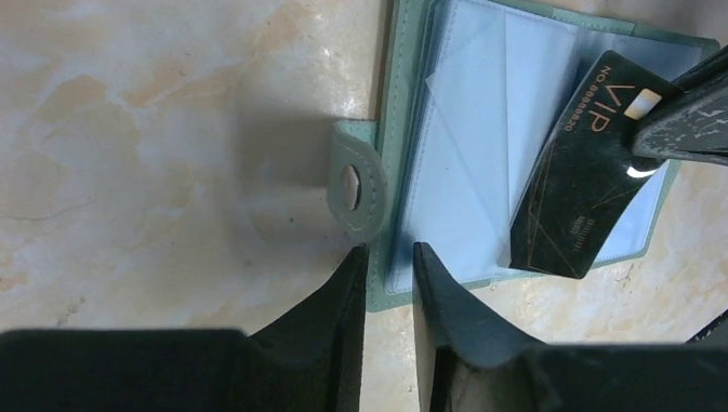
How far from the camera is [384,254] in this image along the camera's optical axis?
0.511ft

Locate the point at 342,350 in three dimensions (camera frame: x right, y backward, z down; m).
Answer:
(-0.003, -0.071, 0.022)

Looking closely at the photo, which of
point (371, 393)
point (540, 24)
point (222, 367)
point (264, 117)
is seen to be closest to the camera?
point (222, 367)

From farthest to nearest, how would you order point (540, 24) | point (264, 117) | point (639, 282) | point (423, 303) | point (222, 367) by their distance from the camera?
point (639, 282), point (540, 24), point (264, 117), point (423, 303), point (222, 367)

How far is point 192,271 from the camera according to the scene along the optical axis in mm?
131

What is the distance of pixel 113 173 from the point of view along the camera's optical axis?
0.374 feet

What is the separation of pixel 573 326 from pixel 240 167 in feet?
0.604

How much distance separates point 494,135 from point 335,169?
0.059 meters

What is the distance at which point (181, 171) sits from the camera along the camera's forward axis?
121 millimetres

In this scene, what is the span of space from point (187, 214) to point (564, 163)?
129 millimetres

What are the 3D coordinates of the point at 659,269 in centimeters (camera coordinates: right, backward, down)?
(16.3, -24.8, 3.5)

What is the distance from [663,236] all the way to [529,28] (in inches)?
6.14

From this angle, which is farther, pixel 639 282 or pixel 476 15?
pixel 639 282

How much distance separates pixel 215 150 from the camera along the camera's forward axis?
4.82 inches

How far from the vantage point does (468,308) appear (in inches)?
3.62

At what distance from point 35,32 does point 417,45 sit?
92 mm

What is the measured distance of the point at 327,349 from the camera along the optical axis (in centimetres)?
7.1

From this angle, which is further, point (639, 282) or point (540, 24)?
point (639, 282)

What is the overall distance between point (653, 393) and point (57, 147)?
119 mm

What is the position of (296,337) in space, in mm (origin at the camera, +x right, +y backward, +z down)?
(-11, -79, 22)

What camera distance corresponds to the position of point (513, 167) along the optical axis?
166 mm

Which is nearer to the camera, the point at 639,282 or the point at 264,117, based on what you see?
the point at 264,117

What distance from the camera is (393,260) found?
0.157 metres
